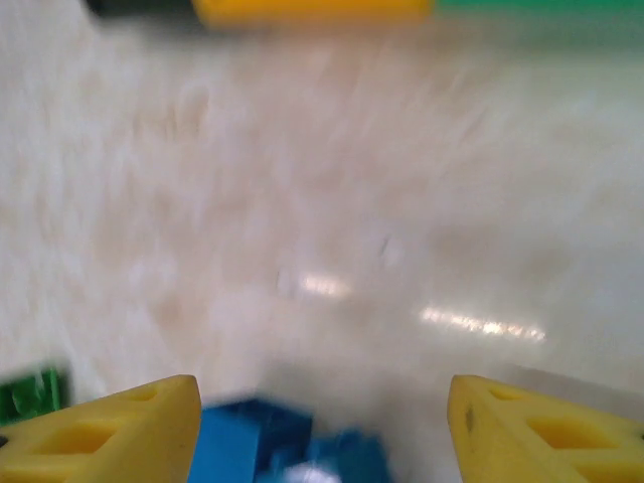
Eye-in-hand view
forward distance from the jaw tips along the gripper's axis to the green brick @ [30, 396]: 10.6 cm
shift to point the fingers at the blue lego @ [249, 433]: 2.5 cm left / 3.9 cm down
fingertip-to-green brick @ [30, 396] lateral offset: 17.7 cm left
